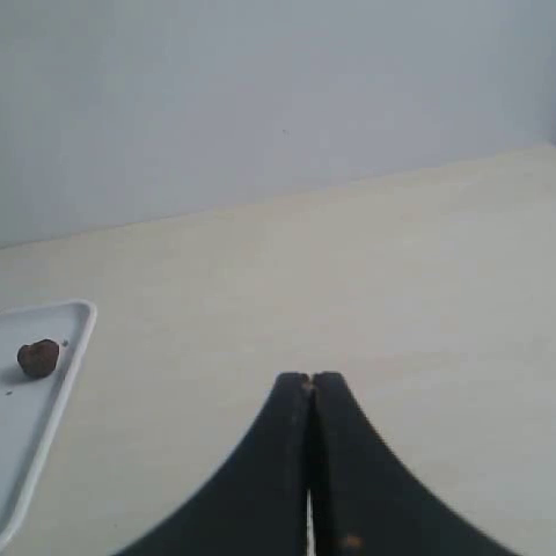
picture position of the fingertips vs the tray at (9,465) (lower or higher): higher
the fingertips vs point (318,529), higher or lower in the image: higher
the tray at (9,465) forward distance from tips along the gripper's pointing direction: 20.0cm
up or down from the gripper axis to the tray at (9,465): down
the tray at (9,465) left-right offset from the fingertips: 18.9cm left
